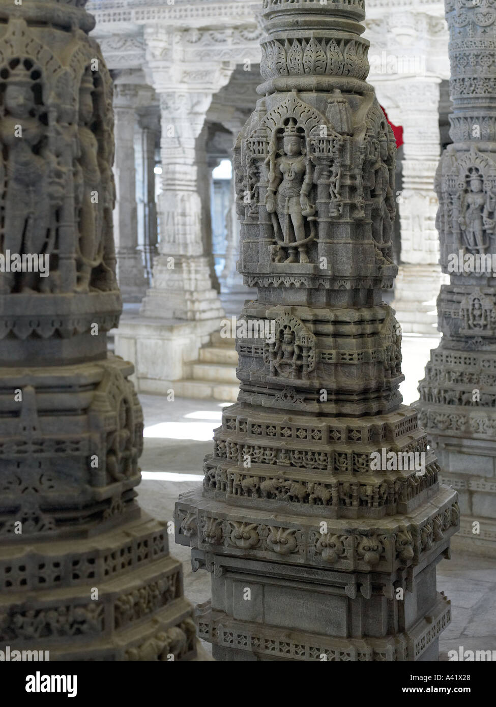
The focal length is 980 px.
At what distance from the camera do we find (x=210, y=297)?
47.2 feet

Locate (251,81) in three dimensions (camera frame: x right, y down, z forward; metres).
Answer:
(0.06, -4.78, 17.16)

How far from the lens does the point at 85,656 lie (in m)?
2.91

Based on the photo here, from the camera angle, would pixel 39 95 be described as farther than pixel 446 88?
No

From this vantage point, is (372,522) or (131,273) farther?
(131,273)

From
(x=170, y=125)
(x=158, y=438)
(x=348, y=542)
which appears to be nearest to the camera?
(x=348, y=542)

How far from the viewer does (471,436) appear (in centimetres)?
716

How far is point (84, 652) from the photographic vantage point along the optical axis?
2.91 metres

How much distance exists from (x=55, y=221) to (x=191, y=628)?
141 cm

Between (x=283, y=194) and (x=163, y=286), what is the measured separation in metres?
9.63

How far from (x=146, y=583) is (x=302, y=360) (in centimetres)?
193

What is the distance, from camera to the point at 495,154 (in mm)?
7094

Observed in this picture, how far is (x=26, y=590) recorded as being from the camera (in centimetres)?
297

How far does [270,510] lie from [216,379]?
874 cm

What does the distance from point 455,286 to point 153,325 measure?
679 cm

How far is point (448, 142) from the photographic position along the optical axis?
22156mm

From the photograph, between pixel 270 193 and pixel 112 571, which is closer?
pixel 112 571

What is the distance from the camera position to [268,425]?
16.0ft

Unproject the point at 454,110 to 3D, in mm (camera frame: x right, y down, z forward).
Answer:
(1534, -1812, 7281)

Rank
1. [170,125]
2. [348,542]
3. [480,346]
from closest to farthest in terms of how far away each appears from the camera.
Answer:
[348,542] < [480,346] < [170,125]

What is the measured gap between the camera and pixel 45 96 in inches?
118

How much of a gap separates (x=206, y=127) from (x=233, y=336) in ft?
20.5

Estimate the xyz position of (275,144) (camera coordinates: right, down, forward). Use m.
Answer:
(0.14, -1.03, 4.84)
